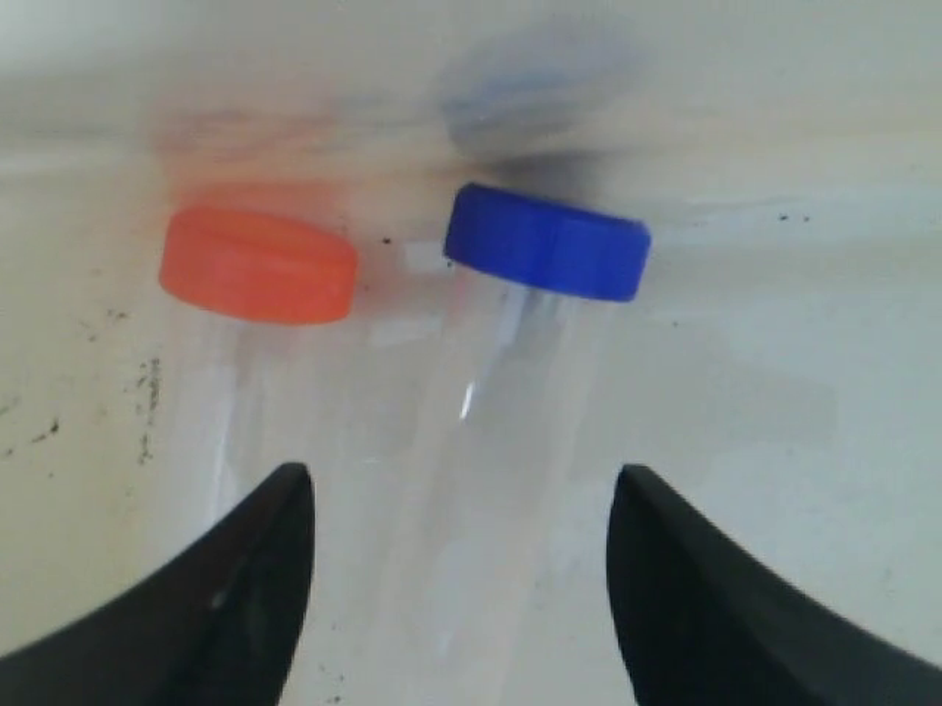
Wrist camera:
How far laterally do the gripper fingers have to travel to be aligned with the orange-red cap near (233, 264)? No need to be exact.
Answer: Estimate: 4 cm to the left.
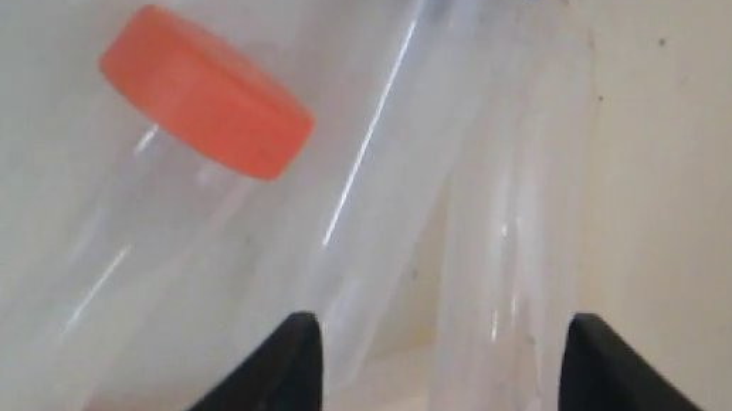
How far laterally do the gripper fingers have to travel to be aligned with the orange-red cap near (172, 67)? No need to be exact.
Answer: Estimate: 4 cm to the left.
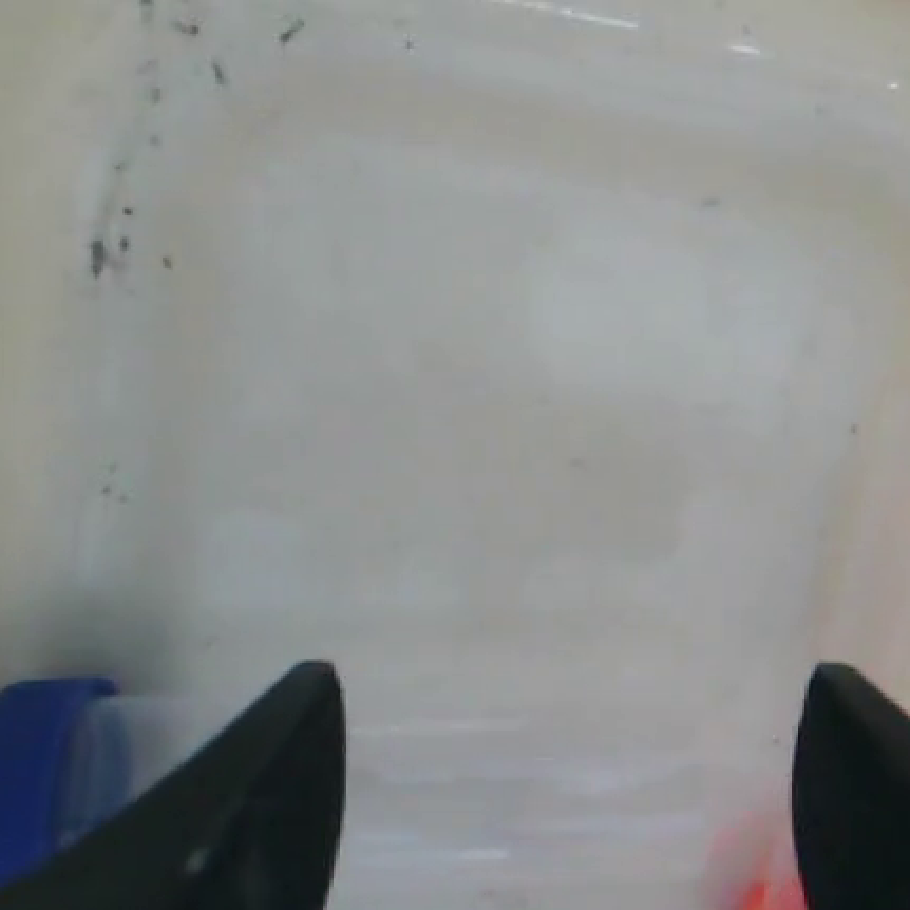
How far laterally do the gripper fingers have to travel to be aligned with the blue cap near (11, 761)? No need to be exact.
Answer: Estimate: 7 cm to the left.
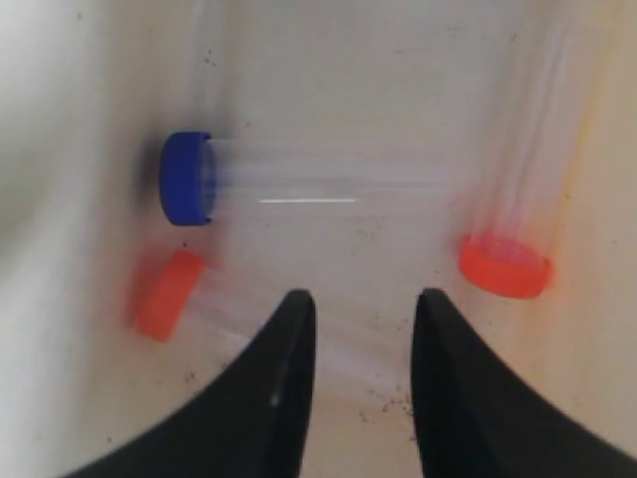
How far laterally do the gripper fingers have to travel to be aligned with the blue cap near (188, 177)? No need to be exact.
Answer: Estimate: 6 cm to the left.
